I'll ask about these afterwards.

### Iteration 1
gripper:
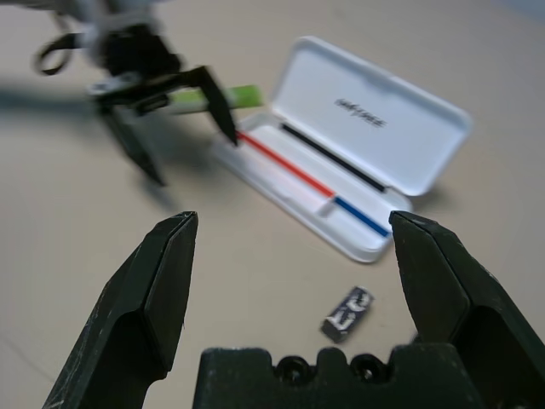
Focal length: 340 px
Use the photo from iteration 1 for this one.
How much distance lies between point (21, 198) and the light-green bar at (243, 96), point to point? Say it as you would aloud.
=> Twenty-five centimetres.
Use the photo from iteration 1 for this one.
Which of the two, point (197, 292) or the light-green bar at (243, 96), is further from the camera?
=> The light-green bar at (243, 96).

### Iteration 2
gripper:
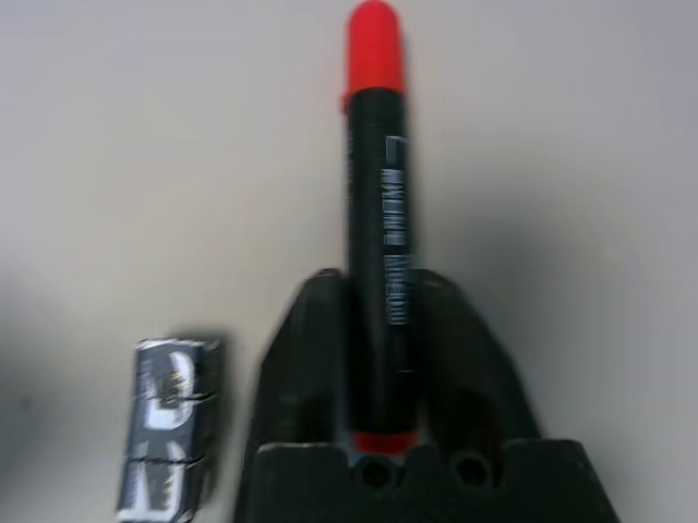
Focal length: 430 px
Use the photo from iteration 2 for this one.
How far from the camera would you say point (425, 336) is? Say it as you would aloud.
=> Nine centimetres.
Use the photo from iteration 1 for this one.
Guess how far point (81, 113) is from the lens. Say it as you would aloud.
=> Thirty-five centimetres.

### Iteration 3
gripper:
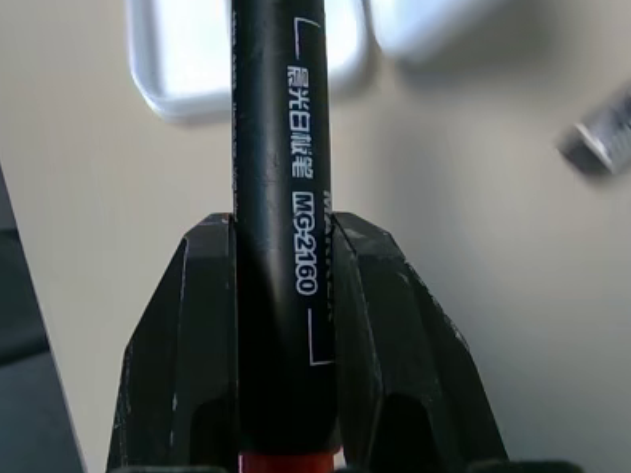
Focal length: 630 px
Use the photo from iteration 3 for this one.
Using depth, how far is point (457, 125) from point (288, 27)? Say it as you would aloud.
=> Thirteen centimetres.
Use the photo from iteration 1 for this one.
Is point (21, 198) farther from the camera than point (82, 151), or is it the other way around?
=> Point (82, 151).
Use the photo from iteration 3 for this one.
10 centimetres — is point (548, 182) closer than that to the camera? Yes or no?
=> No.
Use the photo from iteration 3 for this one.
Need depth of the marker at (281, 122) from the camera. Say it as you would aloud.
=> Eleven centimetres.
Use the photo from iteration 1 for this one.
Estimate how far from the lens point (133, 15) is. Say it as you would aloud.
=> Twenty-six centimetres.
